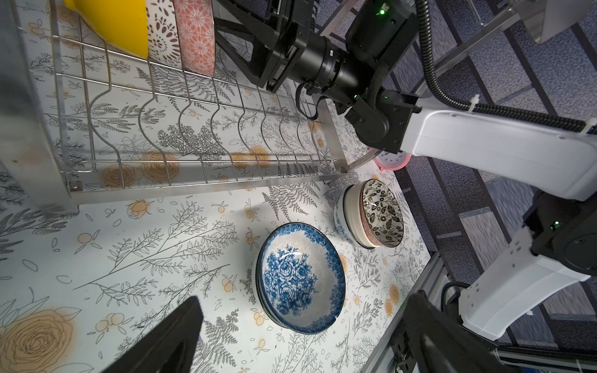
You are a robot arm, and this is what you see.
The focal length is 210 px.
Measured only along the gripper's pointing direction, how far away from the fingertips is the yellow bowl at (x=113, y=22)? No need to be exact. Answer: 18cm.
Where does the pink bowl at (x=197, y=36) sit laterally compared with the fingertips? No need to be exact. Answer: Left 11cm.
I need to point straight at the yellow bowl at (x=113, y=22). How much left/right, how much up/down? No need to be exact. Answer: Left 18cm; up 13cm.
gap between jaw tips and the blue-and-white bowl at (x=300, y=278)? No need to be exact. Answer: 21cm.
